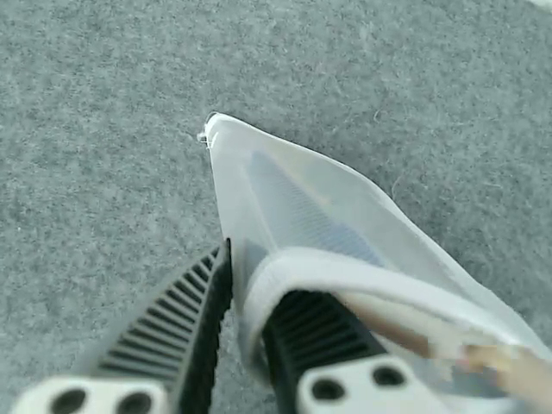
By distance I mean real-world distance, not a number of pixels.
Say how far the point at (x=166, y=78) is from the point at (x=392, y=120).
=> 17.1 centimeters.
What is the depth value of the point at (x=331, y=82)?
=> 29.8 centimeters.
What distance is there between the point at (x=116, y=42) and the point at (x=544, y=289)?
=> 36.6 centimeters.
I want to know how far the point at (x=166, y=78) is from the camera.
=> 27.7 centimeters.
